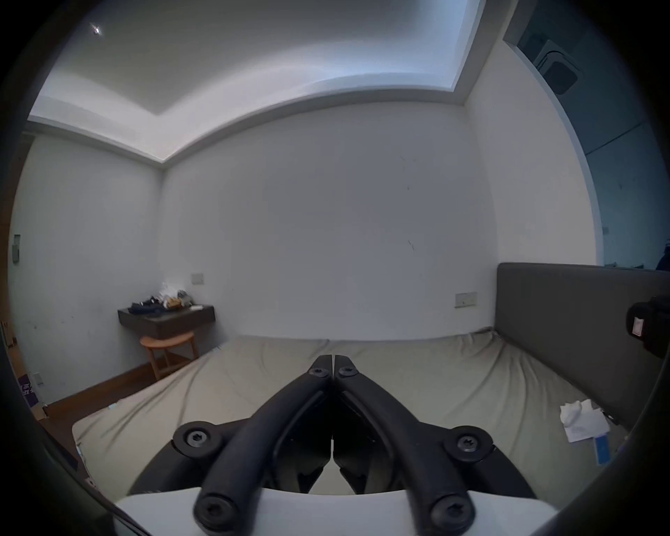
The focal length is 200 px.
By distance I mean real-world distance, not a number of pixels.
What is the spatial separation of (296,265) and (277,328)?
508 millimetres

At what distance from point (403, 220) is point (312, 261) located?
0.678 m

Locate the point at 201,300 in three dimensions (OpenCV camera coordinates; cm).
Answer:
(-123.7, 29.6, 155.9)

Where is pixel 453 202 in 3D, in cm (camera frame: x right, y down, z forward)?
(81.7, -45.8, 117.3)

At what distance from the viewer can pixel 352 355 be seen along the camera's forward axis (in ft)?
3.625

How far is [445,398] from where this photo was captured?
0.603m

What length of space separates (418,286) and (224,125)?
2.123 metres

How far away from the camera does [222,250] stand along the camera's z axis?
149.5 cm

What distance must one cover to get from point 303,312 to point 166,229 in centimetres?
179.8

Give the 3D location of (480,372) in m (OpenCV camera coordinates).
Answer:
(0.695, 0.497, 0.699)

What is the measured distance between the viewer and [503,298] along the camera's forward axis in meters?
1.011

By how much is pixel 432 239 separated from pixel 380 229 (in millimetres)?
354

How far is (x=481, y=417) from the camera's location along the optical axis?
43.9cm

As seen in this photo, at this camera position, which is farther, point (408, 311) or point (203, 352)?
point (203, 352)

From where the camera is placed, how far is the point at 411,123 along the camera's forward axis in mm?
1193

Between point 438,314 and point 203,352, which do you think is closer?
point 438,314

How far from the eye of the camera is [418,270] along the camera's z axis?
123.8cm

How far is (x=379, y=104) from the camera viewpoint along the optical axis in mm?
1229

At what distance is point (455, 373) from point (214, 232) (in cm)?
197.0

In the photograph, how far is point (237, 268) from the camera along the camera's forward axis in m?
1.471

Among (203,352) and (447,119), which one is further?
(203,352)
